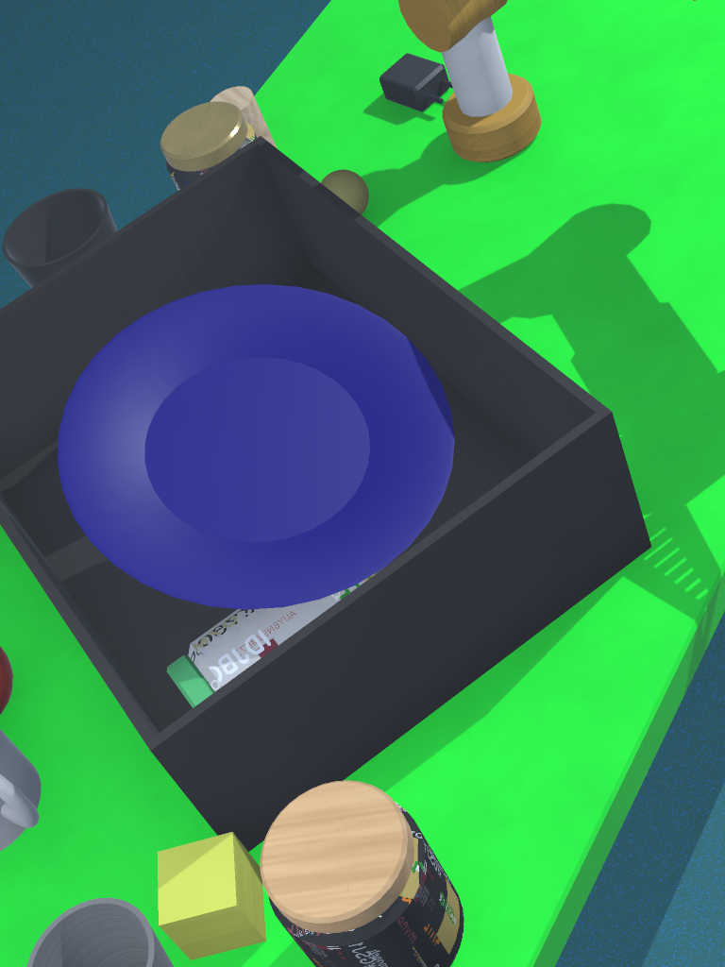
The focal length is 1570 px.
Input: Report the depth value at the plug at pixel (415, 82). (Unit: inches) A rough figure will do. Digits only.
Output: 50
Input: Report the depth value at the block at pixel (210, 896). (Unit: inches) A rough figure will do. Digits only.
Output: 32
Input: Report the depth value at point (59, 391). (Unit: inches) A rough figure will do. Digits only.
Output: 45
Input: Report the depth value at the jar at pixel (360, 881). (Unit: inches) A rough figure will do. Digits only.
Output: 29
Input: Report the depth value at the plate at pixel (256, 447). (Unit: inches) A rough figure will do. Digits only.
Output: 37
